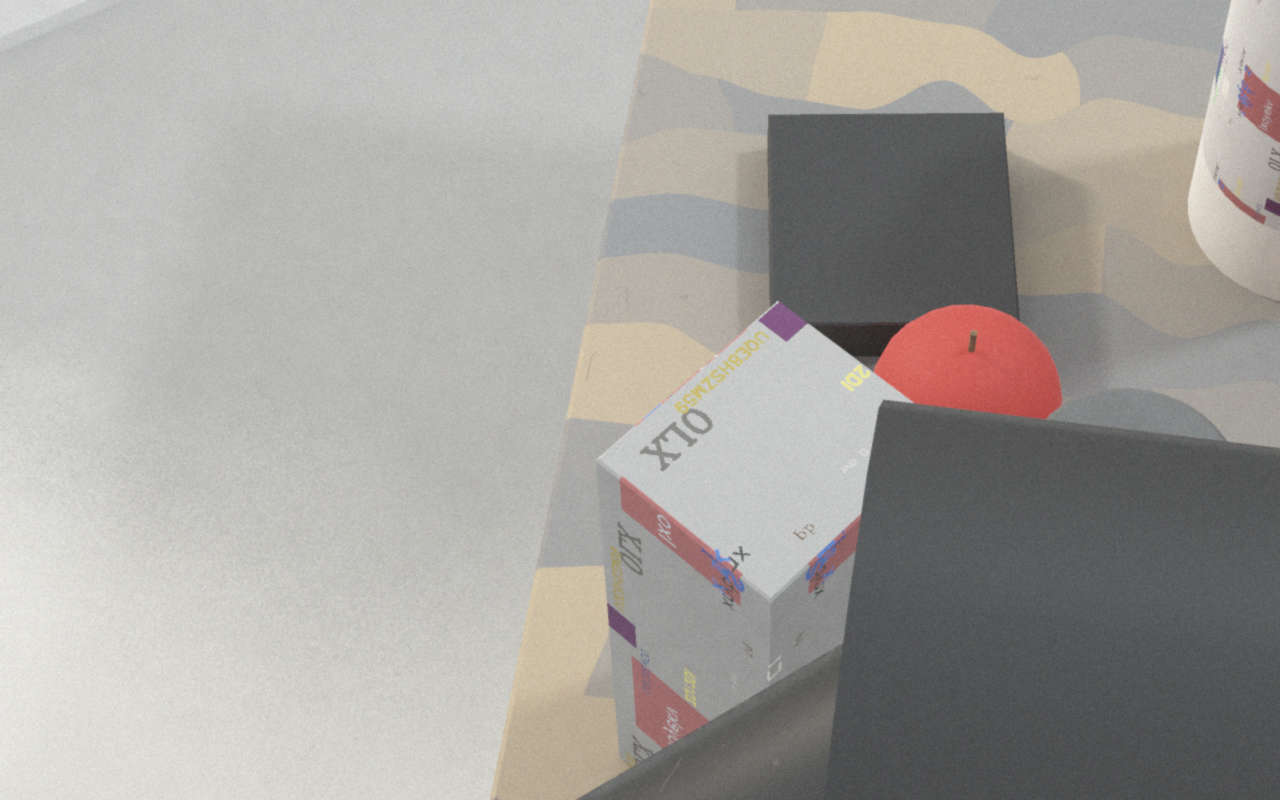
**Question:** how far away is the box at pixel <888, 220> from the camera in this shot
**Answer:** ~1033 mm

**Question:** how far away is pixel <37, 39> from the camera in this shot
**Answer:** ~2086 mm

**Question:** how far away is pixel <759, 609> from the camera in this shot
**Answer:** ~759 mm

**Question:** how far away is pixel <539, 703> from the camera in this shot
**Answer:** ~948 mm

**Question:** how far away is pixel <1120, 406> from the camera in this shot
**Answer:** ~856 mm

